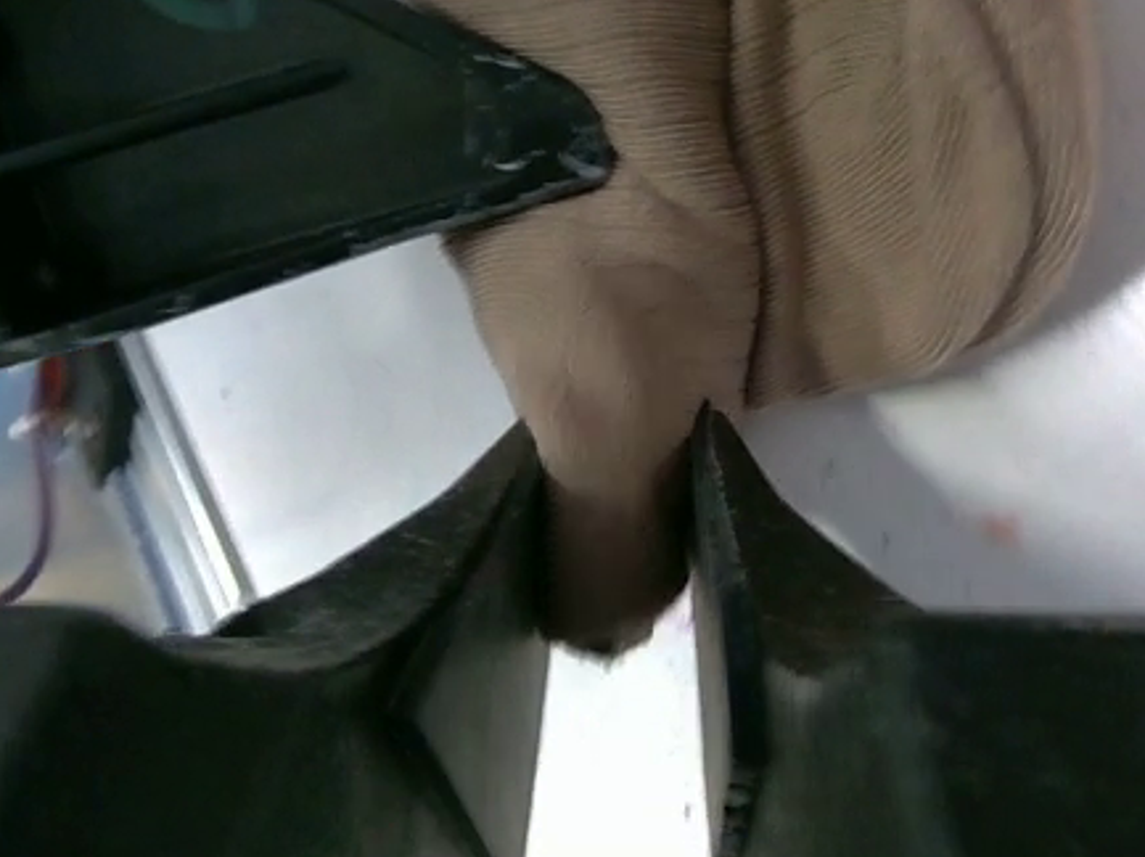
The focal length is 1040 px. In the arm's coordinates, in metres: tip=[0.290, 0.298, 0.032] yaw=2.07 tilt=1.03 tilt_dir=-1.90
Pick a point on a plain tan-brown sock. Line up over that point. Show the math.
Plain tan-brown sock: at (839, 78)
Where the gripper would land: (736, 404)
Error right in the picture: about 0.026 m
Error up in the picture: about 0.050 m
Picture right, in the arm's axes = (cos(yaw), sin(yaw)) = (cos(2.07), sin(2.07)) = (-0.479, 0.878)
Picture up, in the arm's axes = (-sin(yaw), cos(yaw)) = (-0.878, -0.479)
Move = error right * picture right + error up * picture up = 0.026 * (-0.479, 0.878) + 0.050 * (-0.878, -0.479) = (-0.056, -0.001) m
Goal = tip + move = (0.290, 0.298) + (-0.056, -0.001) = (0.234, 0.297) m
Distance to move = sqrt((-0.056)^2 + (-0.001)^2) = 0.056 m
Lined up to begin with (within 0.02 m)? 0.056 >= 0.02, so no
